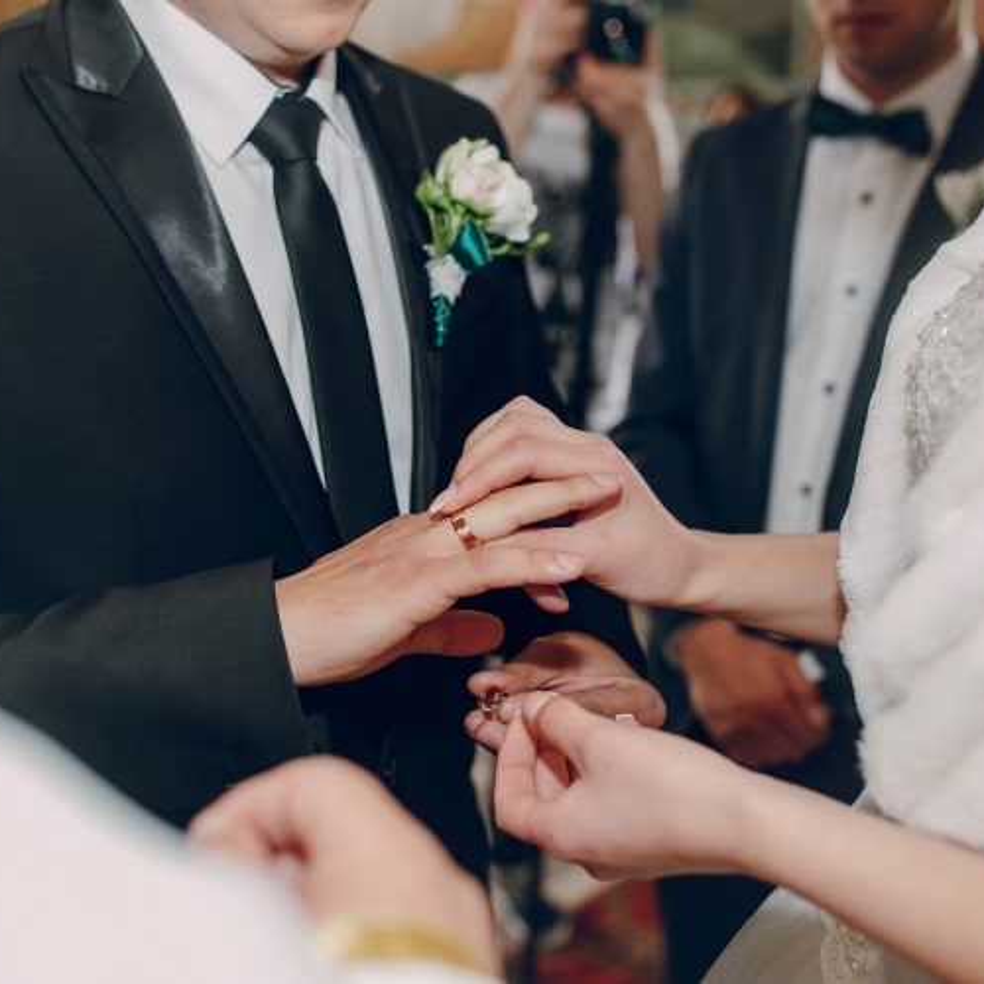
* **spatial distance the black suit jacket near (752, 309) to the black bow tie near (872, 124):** 19 cm.
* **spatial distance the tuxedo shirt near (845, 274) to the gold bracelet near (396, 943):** 94 cm.
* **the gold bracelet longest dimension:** 8 cm.
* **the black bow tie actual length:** 11 cm.
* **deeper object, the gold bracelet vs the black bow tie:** The black bow tie.
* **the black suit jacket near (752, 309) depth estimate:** 156 cm.
